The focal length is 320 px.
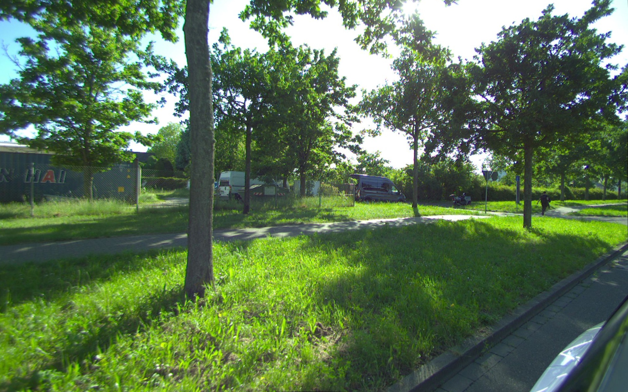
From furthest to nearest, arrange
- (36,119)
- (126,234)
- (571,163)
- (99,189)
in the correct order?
(571,163) → (99,189) → (36,119) → (126,234)

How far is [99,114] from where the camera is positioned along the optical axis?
40.8 feet

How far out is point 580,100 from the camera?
986cm

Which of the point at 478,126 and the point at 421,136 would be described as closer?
the point at 478,126

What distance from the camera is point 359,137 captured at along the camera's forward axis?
2037cm

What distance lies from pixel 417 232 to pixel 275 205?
9572 mm

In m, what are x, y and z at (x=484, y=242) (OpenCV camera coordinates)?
(4.55, 1.27, 8.43)

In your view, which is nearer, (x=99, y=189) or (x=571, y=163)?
(x=99, y=189)

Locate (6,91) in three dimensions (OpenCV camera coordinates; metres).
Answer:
(-10.52, -3.38, 11.26)

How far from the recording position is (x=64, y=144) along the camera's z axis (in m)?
12.4

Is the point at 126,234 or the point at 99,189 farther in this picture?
the point at 99,189

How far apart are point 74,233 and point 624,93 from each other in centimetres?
1639

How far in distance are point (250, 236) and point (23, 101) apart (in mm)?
10714

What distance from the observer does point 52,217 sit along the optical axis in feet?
35.6

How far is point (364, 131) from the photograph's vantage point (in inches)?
849

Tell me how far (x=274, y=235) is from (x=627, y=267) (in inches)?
297

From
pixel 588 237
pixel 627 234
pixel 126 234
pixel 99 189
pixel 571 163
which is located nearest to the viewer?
pixel 126 234

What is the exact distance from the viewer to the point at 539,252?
7.12 m

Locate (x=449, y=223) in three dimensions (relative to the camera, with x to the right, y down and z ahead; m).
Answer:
(4.95, 1.09, 11.55)

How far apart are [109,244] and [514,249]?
348 inches

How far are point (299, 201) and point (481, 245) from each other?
11873 millimetres

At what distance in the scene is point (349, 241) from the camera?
778cm

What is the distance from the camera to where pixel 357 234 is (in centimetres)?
851
